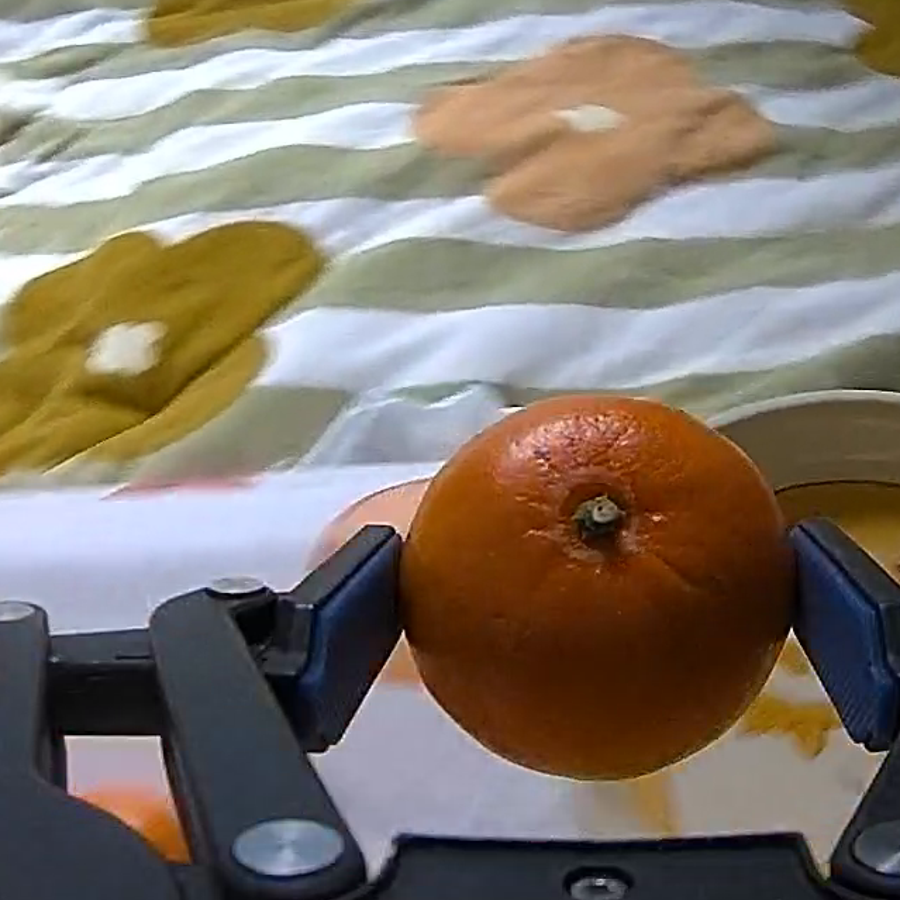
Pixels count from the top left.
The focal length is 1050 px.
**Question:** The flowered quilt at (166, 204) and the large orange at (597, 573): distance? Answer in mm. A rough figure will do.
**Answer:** about 767 millimeters

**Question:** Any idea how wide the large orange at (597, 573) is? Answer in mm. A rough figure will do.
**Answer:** about 49 millimeters

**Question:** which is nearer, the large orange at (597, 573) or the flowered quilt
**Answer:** the large orange

